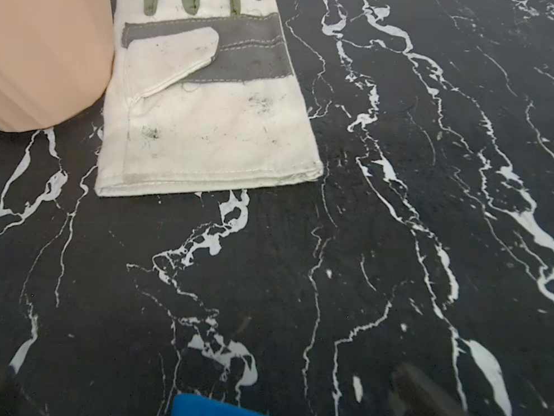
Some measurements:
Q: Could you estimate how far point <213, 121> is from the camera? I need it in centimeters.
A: about 23.3 cm
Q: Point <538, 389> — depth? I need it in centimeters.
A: about 17.4 cm
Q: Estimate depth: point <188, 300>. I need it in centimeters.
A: about 17.3 cm
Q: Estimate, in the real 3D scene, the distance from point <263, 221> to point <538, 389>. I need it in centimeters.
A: about 12.5 cm
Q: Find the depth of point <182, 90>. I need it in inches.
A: about 9.6 in
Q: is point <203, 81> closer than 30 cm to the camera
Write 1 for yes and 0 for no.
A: 1
